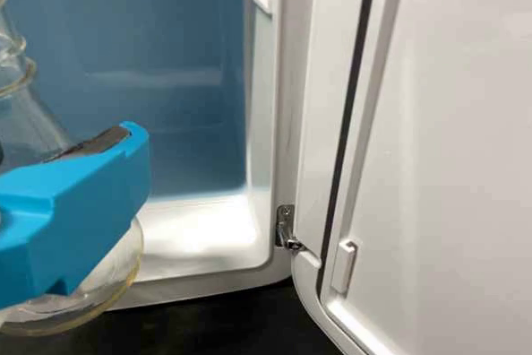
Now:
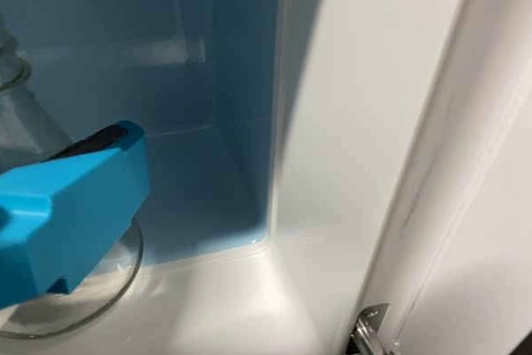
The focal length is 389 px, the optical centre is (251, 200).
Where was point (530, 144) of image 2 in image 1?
[309, 98]
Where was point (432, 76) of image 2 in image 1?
[275, 74]
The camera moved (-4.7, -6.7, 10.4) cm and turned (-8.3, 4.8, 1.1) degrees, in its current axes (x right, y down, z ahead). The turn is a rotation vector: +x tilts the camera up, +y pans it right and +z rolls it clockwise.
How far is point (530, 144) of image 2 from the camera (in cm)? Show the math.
Match in image 1: (309, 98)
Lens distortion: small
With the camera's turn undone = (309, 98) rotated by (8.3, -4.8, -1.1) degrees = (275, 35)
Shift in x = 275 − 530 = -255 px
Pixels from centre = 275 − 251 = 24 px
Depth = (focal length × move right − pixels from centre × move ahead) / shift = (389 × (-4.7) − 24 × 10.4) / (-255) = (-1828.3 − 249.6) / (-255) = -2077.9 / (-255) = 8.1 cm
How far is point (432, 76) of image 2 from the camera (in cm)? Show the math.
Match in image 1: (275, 74)
Lens distortion: small
With the camera's turn undone = (275, 74) rotated by (8.3, -4.8, -1.1) degrees = (240, 8)
Shift in x = 240 − 432 = -192 px
Pixels from centre = 240 − 251 = -11 px
Depth = (focal length × move right − pixels from centre × move ahead) / shift = (389 × (-4.7) − (-11) × 10.4) / (-192) = (-1828.3 − (-114.4)) / (-192) = -1713.9 / (-192) = 8.9 cm
